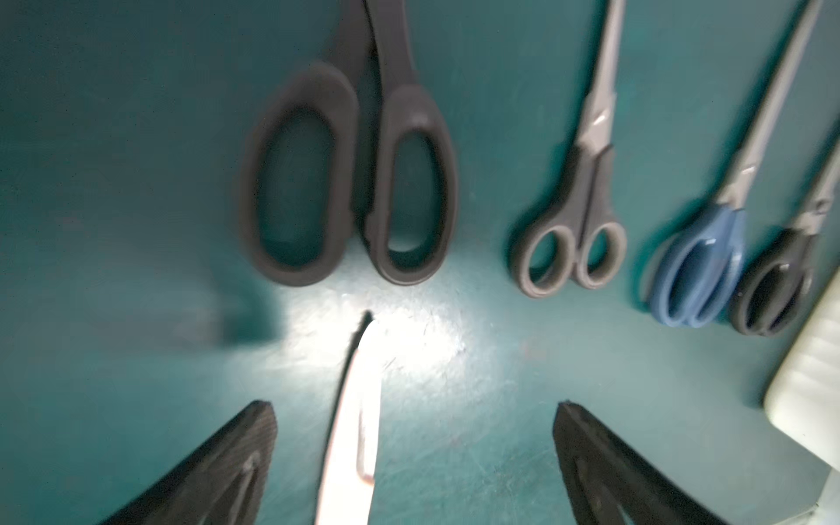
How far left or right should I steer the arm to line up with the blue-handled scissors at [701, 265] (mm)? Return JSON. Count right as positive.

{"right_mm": 164}

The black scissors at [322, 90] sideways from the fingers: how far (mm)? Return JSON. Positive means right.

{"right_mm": -27}

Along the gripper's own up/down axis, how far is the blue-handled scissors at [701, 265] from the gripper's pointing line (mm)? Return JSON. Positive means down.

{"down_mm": -7}

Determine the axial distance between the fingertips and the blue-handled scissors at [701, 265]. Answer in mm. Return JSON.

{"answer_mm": 84}

